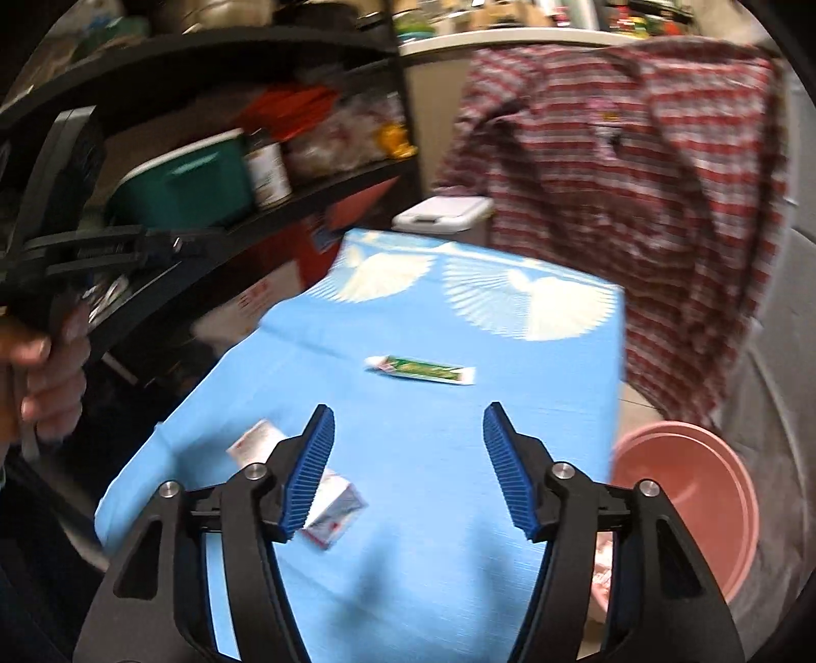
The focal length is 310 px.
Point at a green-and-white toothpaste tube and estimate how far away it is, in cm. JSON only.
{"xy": [421, 368], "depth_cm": 33.7}
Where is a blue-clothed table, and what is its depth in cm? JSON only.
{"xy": [408, 316], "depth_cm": 42.3}
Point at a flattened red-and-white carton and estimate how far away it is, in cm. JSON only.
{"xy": [334, 510], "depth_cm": 18.4}
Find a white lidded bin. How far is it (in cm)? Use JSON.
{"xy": [444, 212], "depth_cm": 70.1}
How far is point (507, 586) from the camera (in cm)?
14.7
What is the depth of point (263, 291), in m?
0.559
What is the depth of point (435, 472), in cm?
23.5
